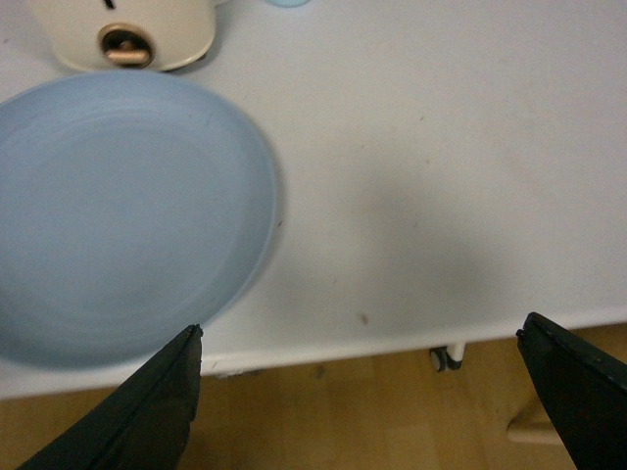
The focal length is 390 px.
1. How far left or right should I steer the arm to line up with the light blue plate located at (138,185)? I need it in mm. Return JSON. Use signs: + is right.
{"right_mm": -137}
2. Would moving the gripper 400 millimetres in its pointing direction leave it still before the light blue plate located at (138,185)? Return JSON.
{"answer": false}
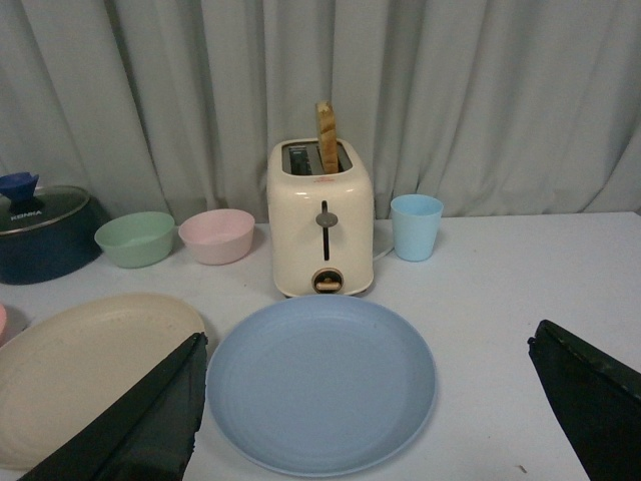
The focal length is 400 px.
3. How far left or right should I steer the arm to line up with the light blue plate located at (322,383)? I need it in mm. Return JSON. Use signs: + is right.
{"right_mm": -8}
4. Would moving the gripper 100 millimetres in its pointing direction leave it still before the light blue plate located at (322,383)? Return JSON.
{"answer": true}
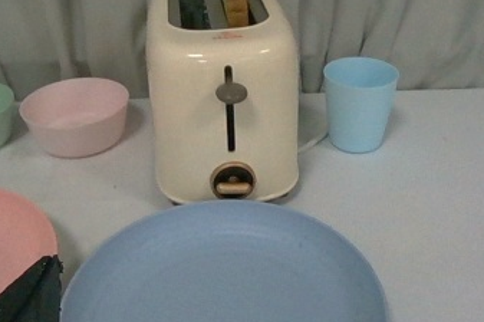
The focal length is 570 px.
5. How far left or right should I steer the arm to line up with the toaster located at (221,84)? I need it in mm. Return JSON. Positive means right.
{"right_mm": -12}
6. Would moving the gripper 100 millimetres in its pointing direction leave it still before the light blue plate located at (226,321)? Return JSON.
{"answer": true}
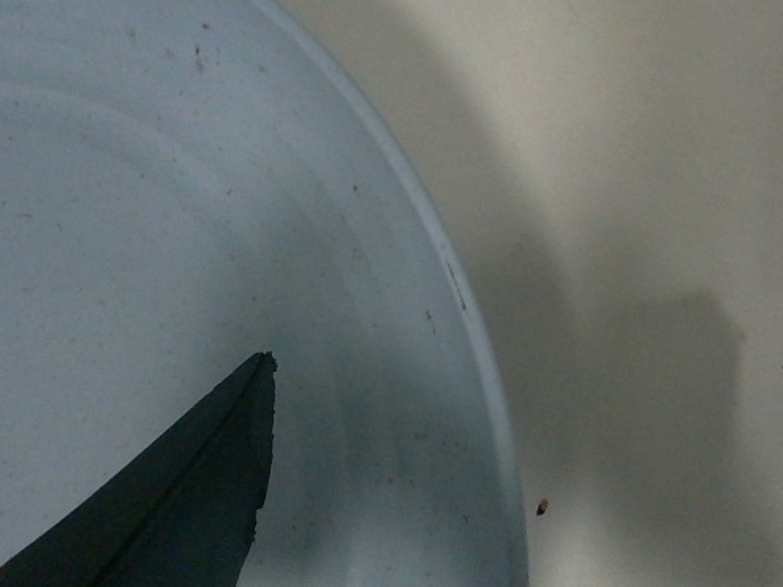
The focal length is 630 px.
7. How far left or right should I steer the arm to line up with the light blue plate located at (181,198)? I need it in mm. Return JSON. Count right as positive.
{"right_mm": -57}
8. Would moving the gripper 10 millimetres in its pointing direction leave it still before the light blue plate located at (181,198)? Return JSON.
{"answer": true}
